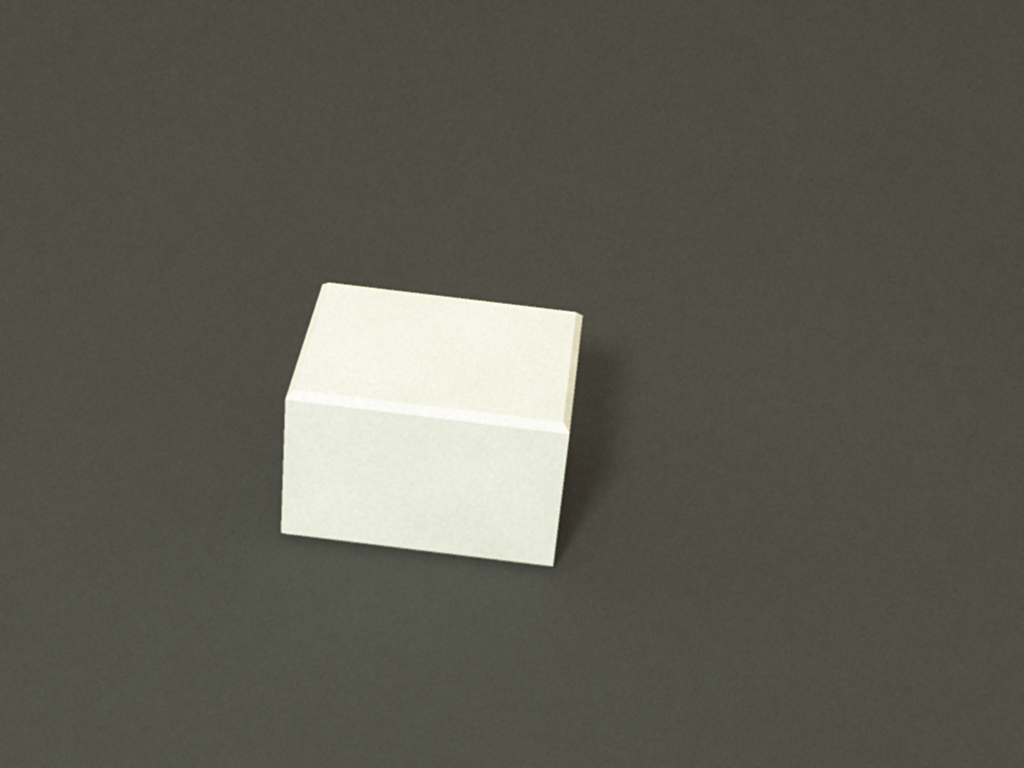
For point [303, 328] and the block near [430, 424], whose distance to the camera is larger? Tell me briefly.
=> Point [303, 328] is the more distant one.
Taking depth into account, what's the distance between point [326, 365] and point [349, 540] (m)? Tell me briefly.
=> I'd say 0.03m.
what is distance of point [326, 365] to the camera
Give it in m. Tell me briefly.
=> 0.34m, roughly.
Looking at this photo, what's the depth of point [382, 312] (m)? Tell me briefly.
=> Roughly 0.36m from the viewpoint.
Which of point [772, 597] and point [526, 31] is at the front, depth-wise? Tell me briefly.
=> Point [772, 597] is closest.
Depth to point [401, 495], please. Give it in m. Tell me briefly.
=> Approximately 0.34m.
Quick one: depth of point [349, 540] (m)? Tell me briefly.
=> The camera is 0.35m from point [349, 540].
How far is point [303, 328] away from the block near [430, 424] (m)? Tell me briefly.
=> My estimate is 0.08m.
